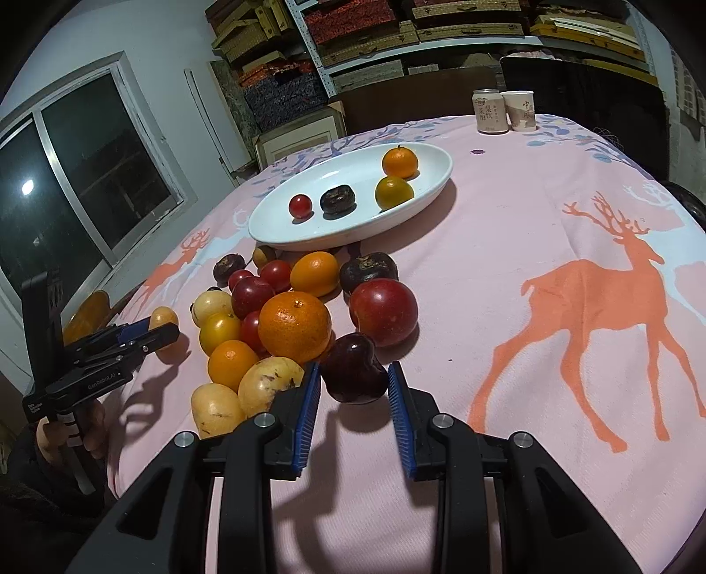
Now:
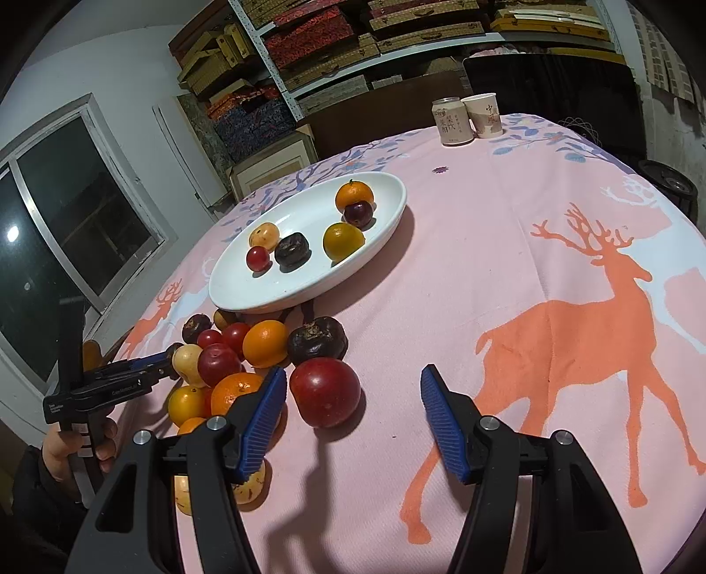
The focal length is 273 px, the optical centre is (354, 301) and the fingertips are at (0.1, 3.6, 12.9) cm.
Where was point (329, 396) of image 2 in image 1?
[395, 309]
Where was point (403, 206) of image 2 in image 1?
[449, 172]
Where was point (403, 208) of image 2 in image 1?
[449, 174]
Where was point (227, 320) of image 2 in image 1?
[267, 256]
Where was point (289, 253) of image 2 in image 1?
[336, 201]
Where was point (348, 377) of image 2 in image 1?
[410, 297]
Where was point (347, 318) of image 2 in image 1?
[397, 259]
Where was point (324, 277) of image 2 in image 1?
[374, 219]
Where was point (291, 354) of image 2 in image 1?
[344, 283]
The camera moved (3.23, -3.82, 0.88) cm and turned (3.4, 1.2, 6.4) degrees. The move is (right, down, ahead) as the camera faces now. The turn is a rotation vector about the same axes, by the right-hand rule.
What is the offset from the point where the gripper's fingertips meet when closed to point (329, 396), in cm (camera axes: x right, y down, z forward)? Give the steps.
In image 1: (395, 309)
Lens distortion: small
Corrected for the turn = (395, 309) rotated by (-3.4, -1.2, -6.4) degrees = (391, 321)
Disparity in y = 321 − 396 = -75 px
Pixels from centre = 321 − 301 = 20 px
Depth = (focal length × move down − pixels from centre × move ahead) ÷ disparity = (273 × (-3.82) − 20 × 0.88) ÷ (-75) = (-1042.86 − 17.6) ÷ (-75) = -1060.46 ÷ (-75) = 14.1 cm
Right of the camera ≈ -1.4 cm
Down from the camera ≈ 5.2 cm
Offset = (right, down, depth) − fingertips = (-1.4, 5.2, 14.1) − (0.1, 3.6, 12.9) = (-1.5, 1.6, 1.2) cm
If I closed now, would that point be between the fingertips? maybe
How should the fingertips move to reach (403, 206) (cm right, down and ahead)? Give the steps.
In image 1: (449, 172)
Lens distortion: too large to triangulate
Depth ≈ 23.6 cm
Right of the camera ≈ 4.4 cm
Down from the camera ≈ -8.7 cm
Offset = (right, down, depth) − fingertips = (4.4, -8.7, 23.6) − (0.1, 3.6, 12.9) = (4.3, -12.3, 10.7) cm
If I closed now, would that point be between the fingertips? no
